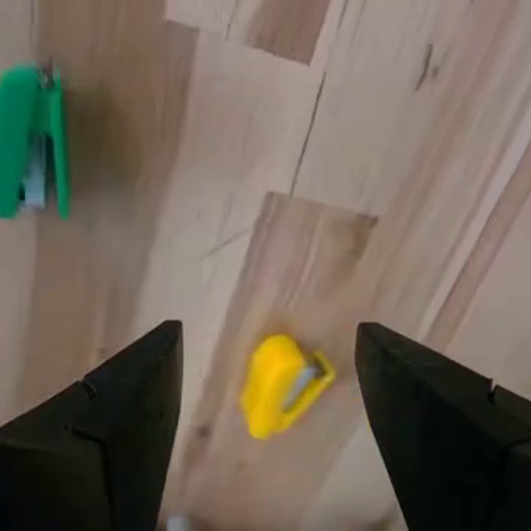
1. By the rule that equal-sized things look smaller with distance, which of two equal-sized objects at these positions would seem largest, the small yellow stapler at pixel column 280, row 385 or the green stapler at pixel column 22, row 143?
the green stapler
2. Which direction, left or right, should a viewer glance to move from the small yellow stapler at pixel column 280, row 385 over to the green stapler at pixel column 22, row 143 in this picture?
left
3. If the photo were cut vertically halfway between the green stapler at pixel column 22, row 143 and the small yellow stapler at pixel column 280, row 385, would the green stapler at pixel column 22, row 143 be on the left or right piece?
left
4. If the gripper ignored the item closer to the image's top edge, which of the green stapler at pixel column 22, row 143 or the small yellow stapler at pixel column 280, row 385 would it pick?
the small yellow stapler
